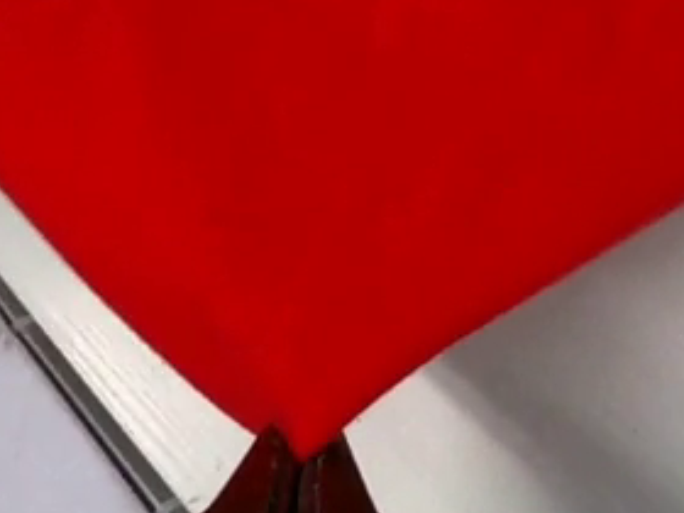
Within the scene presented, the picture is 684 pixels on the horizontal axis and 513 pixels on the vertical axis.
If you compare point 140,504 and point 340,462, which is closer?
point 340,462

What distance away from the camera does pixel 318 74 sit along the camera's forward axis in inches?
7.21

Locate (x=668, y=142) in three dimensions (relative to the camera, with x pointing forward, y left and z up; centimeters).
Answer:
(17.7, -6.0, 2.1)

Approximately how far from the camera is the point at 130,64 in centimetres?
18.5

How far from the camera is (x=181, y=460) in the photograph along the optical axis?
0.314 metres

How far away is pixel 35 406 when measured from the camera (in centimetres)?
35.7

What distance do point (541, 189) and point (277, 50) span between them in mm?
56

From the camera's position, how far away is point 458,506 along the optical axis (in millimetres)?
245

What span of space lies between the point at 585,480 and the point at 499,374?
32 mm

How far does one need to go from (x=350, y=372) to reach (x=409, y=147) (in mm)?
46

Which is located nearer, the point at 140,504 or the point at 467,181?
the point at 467,181

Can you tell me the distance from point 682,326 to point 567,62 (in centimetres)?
6.4

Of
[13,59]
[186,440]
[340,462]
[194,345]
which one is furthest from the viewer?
[186,440]

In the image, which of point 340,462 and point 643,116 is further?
point 643,116

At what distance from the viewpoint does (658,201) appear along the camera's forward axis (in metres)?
0.177

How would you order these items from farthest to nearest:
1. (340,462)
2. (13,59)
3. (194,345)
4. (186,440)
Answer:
(186,440), (13,59), (194,345), (340,462)

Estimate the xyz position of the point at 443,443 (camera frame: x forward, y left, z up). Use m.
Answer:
(0.246, -0.026, -0.049)

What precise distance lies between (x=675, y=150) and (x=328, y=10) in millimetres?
70

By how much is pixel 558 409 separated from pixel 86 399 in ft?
0.611

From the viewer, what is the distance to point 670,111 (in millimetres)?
177

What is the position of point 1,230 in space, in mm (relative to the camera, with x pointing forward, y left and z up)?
(365, 129, 9)

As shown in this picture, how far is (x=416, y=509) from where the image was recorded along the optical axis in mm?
253

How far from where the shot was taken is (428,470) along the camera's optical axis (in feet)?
0.819
